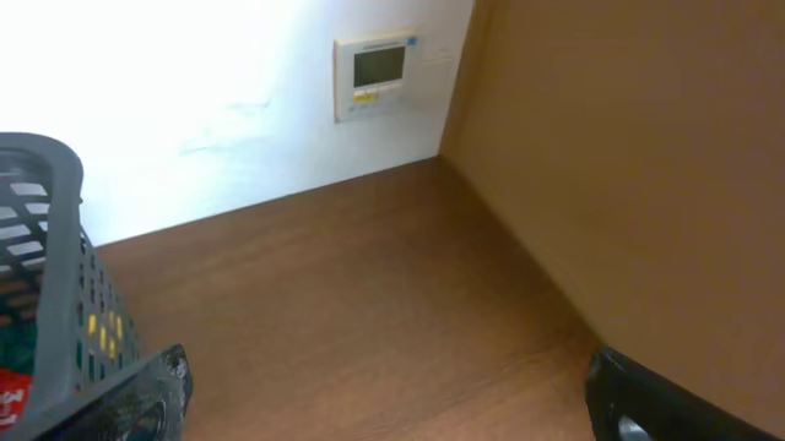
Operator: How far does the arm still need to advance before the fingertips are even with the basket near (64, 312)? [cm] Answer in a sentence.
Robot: Counting only the direction the gripper points, the basket near (64, 312) is ahead of the jaw tips by 12.4 cm.
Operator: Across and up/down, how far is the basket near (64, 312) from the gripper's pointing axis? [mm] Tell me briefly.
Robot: Move 201 mm left and 82 mm down.
